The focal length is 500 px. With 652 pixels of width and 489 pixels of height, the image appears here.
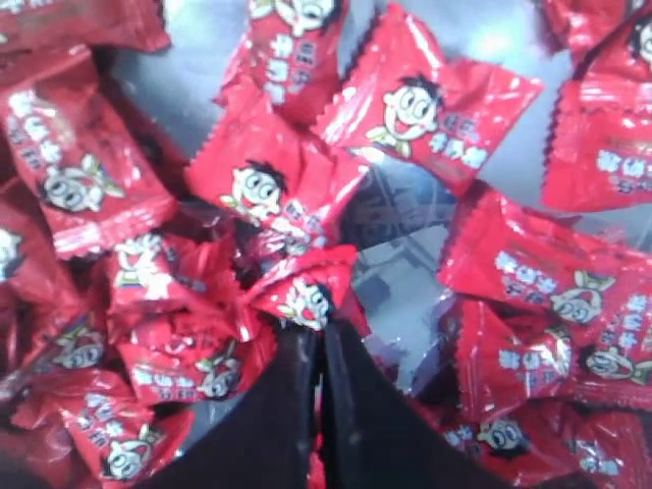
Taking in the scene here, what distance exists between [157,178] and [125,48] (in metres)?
0.027

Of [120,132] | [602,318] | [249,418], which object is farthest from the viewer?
[602,318]

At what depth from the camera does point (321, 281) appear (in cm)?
10.4

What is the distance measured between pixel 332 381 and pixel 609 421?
0.088m

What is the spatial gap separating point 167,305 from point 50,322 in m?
0.025

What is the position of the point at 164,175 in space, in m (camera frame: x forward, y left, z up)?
(0.107, 0.034, 0.010)

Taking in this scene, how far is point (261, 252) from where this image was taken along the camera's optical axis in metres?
0.119

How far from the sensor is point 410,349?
14.0cm

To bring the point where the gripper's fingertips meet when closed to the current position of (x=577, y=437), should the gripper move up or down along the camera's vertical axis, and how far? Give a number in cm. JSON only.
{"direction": "down", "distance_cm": 2.4}

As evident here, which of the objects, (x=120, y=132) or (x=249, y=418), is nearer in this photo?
(x=249, y=418)

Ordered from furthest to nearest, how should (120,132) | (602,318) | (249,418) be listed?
(602,318) → (120,132) → (249,418)

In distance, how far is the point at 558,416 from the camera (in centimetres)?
13.7

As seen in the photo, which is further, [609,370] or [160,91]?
[609,370]

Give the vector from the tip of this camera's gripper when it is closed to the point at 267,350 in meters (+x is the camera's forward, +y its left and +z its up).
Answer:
(0.006, 0.014, 0.000)

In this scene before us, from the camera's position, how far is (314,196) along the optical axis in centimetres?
10.4

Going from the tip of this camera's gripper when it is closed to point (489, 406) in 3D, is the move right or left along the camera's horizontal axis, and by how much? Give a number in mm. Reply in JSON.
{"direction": "right", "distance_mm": 42}

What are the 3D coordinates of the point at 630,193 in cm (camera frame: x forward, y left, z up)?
(11.3, -6.8, 0.7)

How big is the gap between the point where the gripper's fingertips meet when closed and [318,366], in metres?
0.020

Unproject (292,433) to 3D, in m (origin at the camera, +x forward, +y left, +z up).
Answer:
(0.071, 0.005, -0.030)

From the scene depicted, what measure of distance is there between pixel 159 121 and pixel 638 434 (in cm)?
14.3

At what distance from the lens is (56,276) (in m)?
0.104

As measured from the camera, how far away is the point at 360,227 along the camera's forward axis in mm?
126

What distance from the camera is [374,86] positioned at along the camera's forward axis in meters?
0.101

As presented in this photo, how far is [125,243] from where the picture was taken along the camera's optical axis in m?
0.105

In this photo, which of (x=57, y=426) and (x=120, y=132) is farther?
(x=57, y=426)

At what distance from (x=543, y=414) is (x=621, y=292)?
1.61 inches
